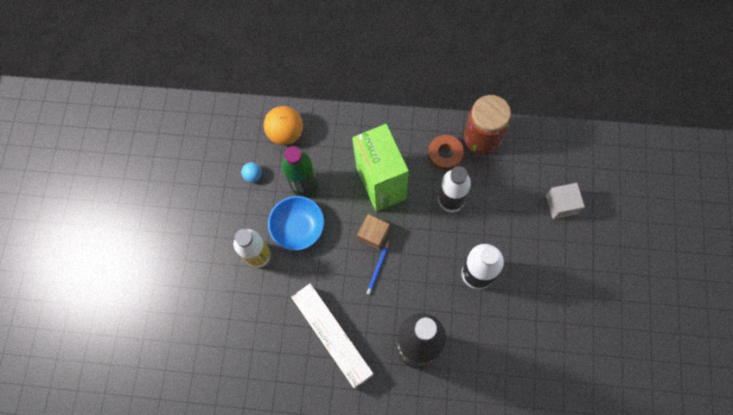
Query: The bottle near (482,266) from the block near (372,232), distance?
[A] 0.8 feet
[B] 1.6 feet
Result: [A] 0.8 feet
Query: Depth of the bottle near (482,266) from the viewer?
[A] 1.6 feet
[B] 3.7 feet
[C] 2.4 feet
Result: [B] 3.7 feet
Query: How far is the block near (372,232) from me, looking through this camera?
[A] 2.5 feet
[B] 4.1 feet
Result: [B] 4.1 feet
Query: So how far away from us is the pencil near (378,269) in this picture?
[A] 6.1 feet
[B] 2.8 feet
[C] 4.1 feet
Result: [C] 4.1 feet
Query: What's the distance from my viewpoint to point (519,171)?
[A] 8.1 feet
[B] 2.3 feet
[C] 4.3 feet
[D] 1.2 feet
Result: [C] 4.3 feet
